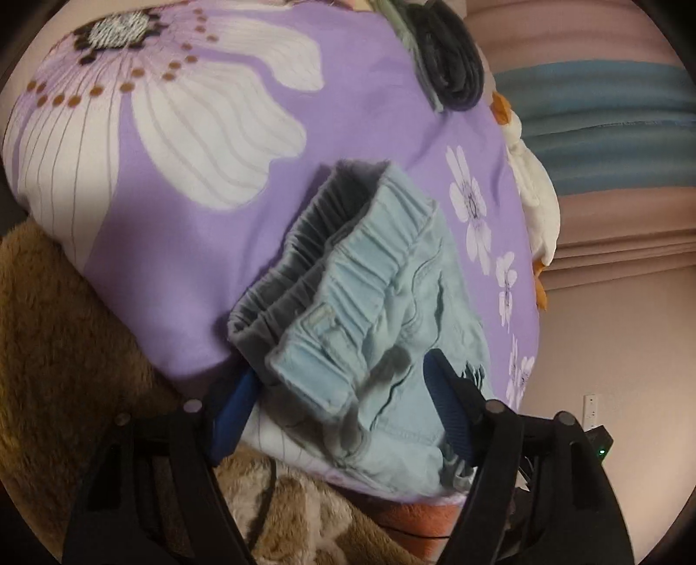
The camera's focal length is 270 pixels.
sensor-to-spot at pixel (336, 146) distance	147 mm
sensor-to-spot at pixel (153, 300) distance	75 mm
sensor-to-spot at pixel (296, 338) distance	77 mm
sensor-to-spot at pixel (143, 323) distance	74 mm
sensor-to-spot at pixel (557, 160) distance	1020 mm
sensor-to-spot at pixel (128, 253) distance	67 mm
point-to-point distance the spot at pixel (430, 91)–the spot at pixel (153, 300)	437 mm
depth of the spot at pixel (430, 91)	321 mm
